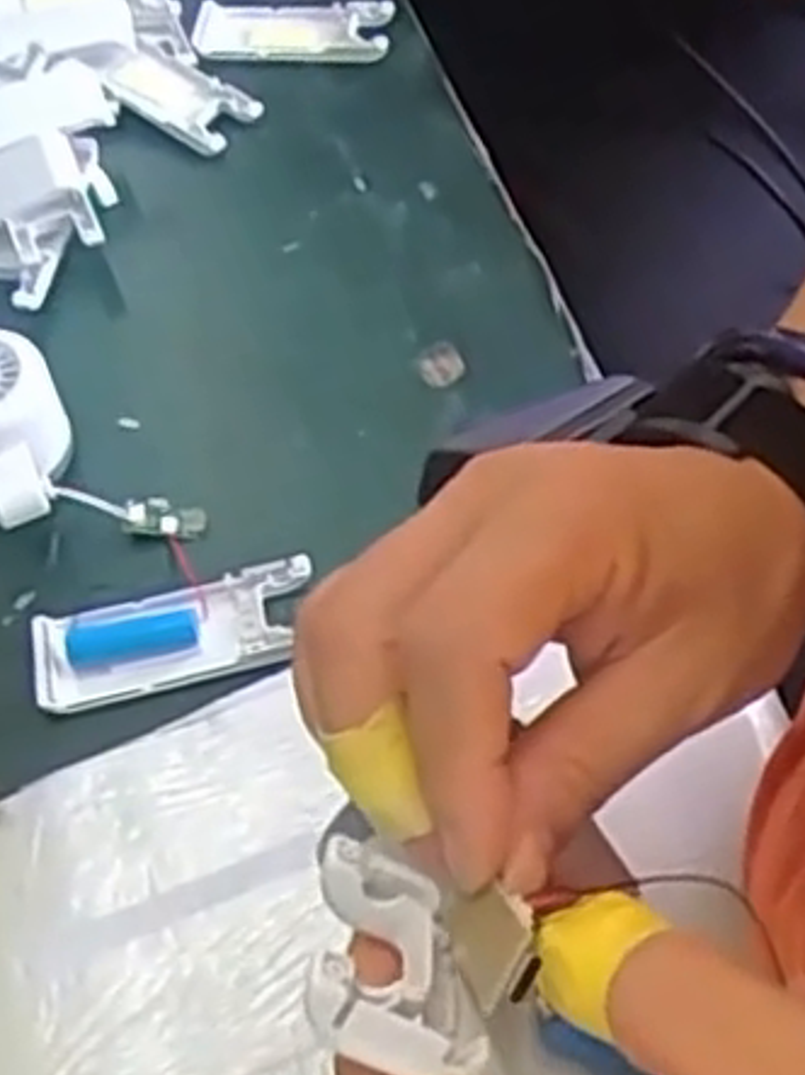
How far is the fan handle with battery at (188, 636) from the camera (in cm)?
55.0
